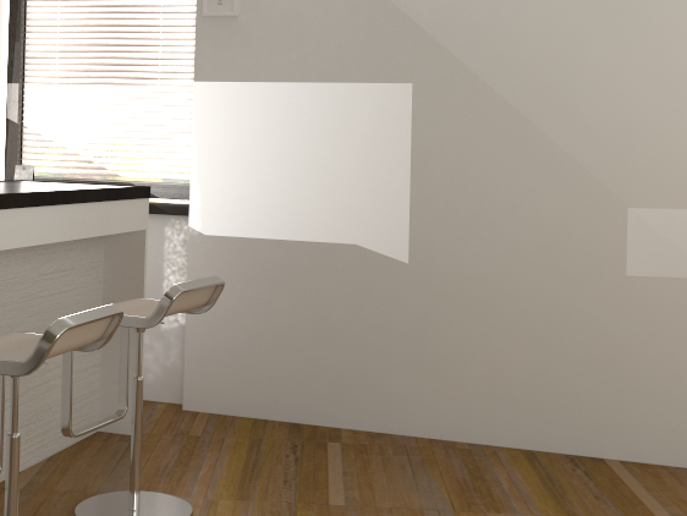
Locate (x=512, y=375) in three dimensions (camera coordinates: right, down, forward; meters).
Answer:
(0.77, 0.53, 5.05)

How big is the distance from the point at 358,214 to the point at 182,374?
4.16 ft

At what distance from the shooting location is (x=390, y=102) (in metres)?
5.07

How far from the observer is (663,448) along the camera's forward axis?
4.92 m

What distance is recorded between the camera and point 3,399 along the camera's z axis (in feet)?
10.7

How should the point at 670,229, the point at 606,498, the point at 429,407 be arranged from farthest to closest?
the point at 429,407 → the point at 670,229 → the point at 606,498

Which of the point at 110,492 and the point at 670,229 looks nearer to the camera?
the point at 110,492

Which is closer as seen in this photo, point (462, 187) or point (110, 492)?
point (110, 492)

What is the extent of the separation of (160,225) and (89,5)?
4.24ft

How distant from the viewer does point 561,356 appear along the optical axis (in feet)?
16.4

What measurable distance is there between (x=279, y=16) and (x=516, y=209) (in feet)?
4.77

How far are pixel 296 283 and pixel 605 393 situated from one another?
1495 mm

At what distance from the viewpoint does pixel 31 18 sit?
5808 mm

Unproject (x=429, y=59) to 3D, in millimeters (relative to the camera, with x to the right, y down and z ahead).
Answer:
(399, -921, 5009)

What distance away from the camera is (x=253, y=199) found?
527cm

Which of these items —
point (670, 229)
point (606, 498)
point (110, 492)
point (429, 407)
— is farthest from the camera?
point (429, 407)

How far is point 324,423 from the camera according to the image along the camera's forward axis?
5284 millimetres

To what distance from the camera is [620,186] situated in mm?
4863

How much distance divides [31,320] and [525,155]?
2283 millimetres

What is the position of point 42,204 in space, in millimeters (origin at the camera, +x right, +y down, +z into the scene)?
(-1103, -193, 3905)

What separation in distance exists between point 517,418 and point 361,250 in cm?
104

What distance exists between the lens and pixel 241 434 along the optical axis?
16.6ft

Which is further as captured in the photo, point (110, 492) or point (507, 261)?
point (507, 261)
